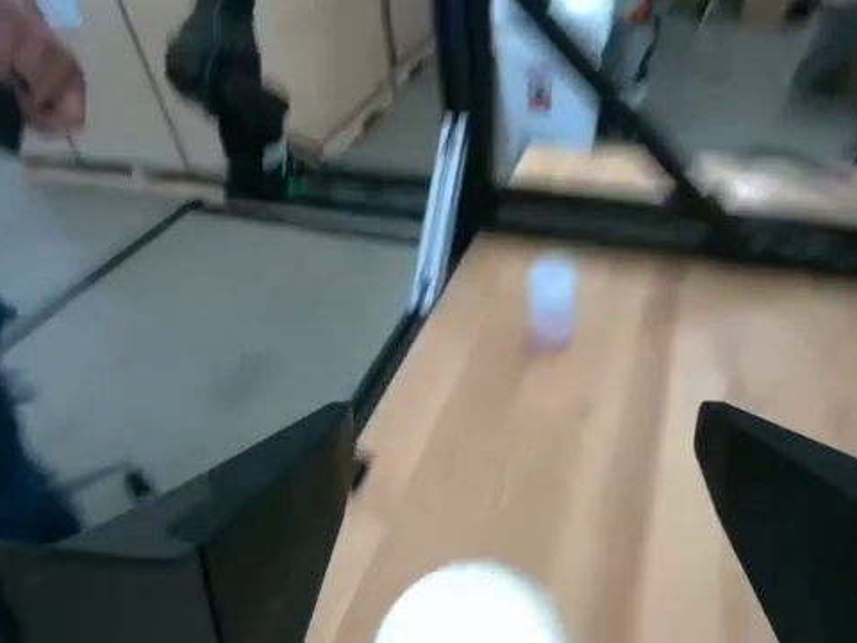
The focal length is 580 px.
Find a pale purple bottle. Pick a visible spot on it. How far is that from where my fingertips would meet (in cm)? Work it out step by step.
Where the fingertips would meet: at (525, 423), depth ≈ 10.9 cm
Pale purple bottle: at (554, 299), depth ≈ 39.5 cm
Ahead = object depth - fingertip depth = 39.5 - 10.9 = 28.6 cm
Right of the fingertips ≈ 4.7 cm
Down from the fingertips ≈ -3.6 cm
Distance = √(ahead² + right² + down²) = √(28.6² + 4.7² + (-3.6)²) = 29.2 cm
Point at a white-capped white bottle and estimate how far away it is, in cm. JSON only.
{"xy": [466, 613], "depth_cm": 16.4}
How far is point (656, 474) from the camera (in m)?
0.340
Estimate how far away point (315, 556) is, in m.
0.087
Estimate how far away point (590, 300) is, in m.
0.458
